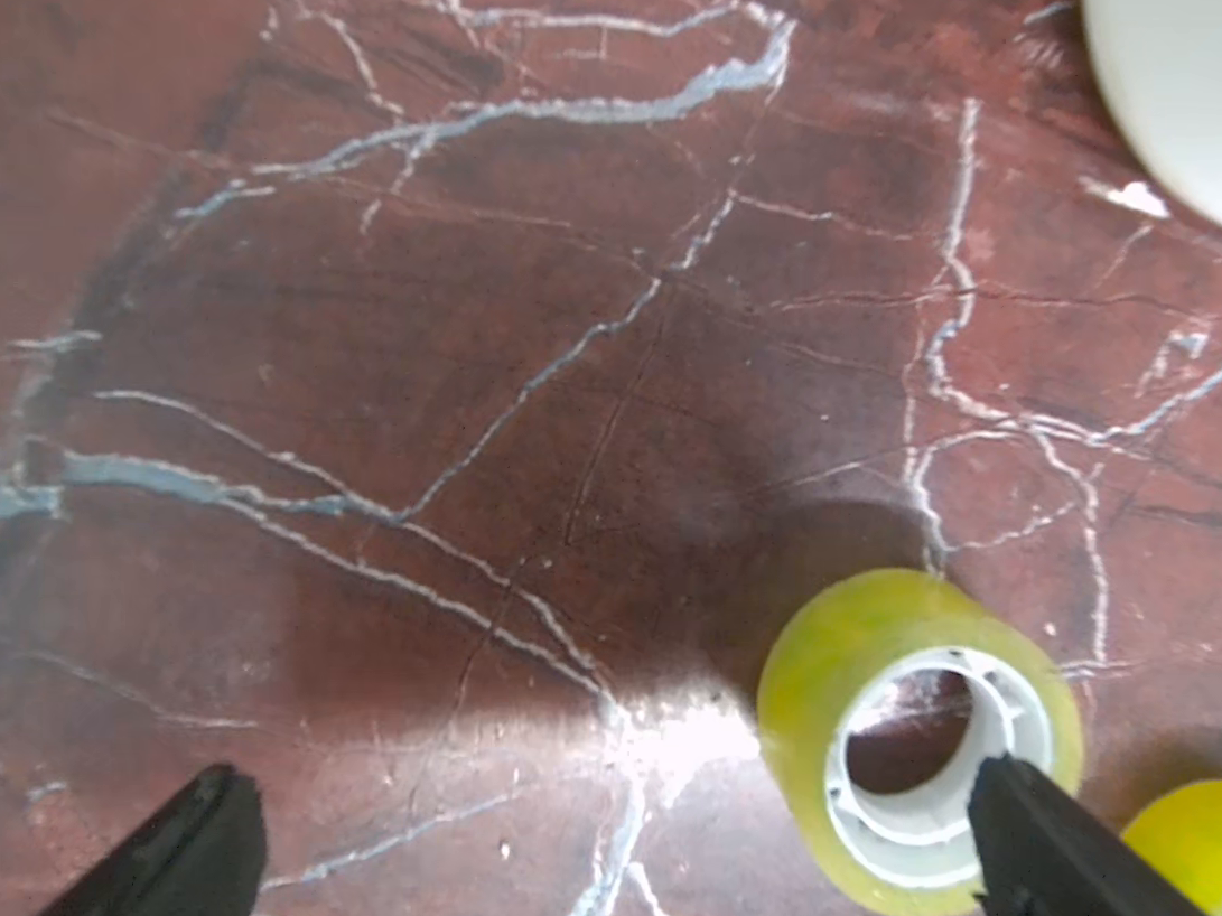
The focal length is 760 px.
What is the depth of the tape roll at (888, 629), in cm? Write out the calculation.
Actual span ≈ 4.2 cm
Edge pixels: (810, 850), (1002, 623)
Span in pixels = √((1002 - 810)² + (850 - 623)²) = 297 px
Depth = focal length · actual span / span in pixels = 760 · 4.2 / 297 = 10.7 cm
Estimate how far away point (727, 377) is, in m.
0.119
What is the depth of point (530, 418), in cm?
11.6
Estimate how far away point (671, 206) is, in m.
0.115
